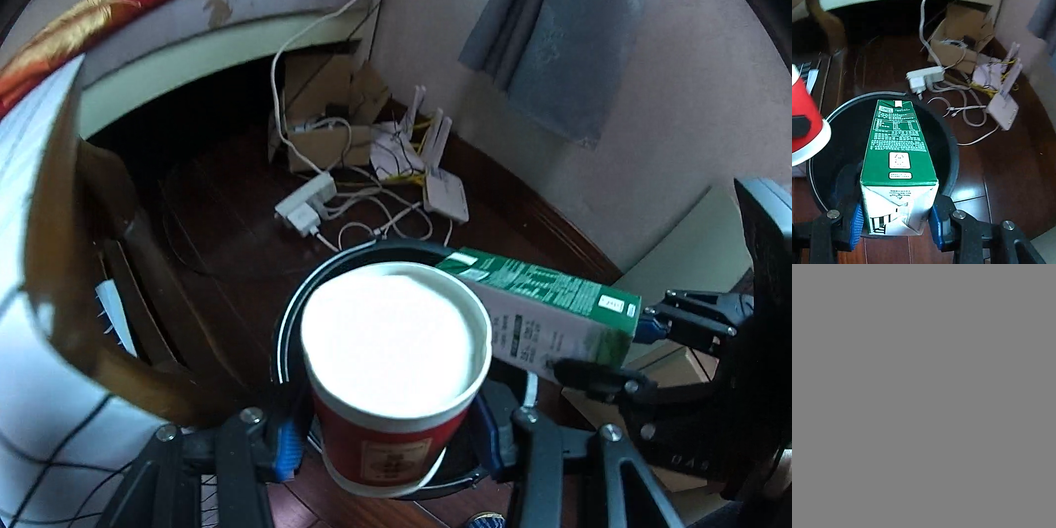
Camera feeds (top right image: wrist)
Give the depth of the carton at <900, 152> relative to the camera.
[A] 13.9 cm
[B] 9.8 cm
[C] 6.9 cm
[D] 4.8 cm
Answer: [B]
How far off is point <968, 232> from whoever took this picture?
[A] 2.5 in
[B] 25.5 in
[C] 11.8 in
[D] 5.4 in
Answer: [A]
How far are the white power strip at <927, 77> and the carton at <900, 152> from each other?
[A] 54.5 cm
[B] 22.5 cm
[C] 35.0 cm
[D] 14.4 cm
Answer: [A]
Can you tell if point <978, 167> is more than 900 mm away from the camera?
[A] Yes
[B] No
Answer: [B]
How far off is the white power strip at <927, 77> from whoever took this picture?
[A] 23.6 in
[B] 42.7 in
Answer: [A]
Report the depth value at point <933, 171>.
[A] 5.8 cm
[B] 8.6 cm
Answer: [B]
